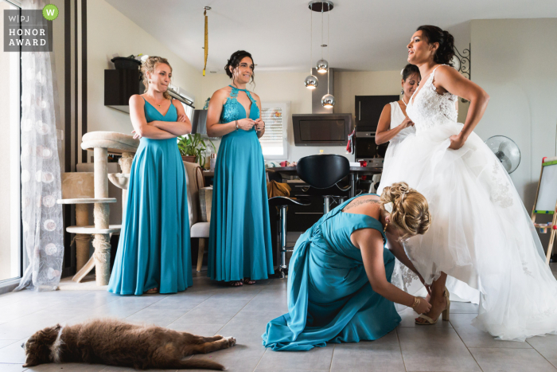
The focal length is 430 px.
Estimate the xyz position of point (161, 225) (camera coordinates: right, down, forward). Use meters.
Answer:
(-0.84, 0.28, 3.11)

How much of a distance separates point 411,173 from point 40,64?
2944mm

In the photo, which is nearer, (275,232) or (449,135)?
(449,135)

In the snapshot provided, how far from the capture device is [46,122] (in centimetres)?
339

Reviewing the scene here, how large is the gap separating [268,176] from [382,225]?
360 cm

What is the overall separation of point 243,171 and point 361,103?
15.6 ft

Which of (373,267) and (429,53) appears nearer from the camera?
(373,267)

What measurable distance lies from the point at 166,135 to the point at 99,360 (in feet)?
5.70

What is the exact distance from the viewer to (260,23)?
5711 millimetres

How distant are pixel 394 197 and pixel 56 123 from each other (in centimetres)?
307

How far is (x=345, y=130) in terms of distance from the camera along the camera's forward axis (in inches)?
305

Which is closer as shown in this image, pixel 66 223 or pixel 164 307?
pixel 164 307

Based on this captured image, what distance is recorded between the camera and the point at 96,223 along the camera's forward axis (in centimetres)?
339

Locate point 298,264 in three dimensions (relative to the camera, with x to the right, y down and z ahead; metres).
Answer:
(0.10, 0.38, 2.10)

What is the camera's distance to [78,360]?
5.77 feet

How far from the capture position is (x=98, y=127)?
4.62 metres

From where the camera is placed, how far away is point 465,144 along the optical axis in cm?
226

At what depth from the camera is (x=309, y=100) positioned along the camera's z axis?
8016mm

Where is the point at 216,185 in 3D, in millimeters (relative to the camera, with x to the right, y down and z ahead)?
(-483, -6, 3340)

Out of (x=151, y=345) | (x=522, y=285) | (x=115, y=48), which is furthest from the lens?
(x=115, y=48)

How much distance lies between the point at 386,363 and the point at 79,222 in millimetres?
3014

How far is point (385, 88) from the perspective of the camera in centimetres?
799

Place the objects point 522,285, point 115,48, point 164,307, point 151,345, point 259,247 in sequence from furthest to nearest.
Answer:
point 115,48 → point 259,247 → point 164,307 → point 522,285 → point 151,345
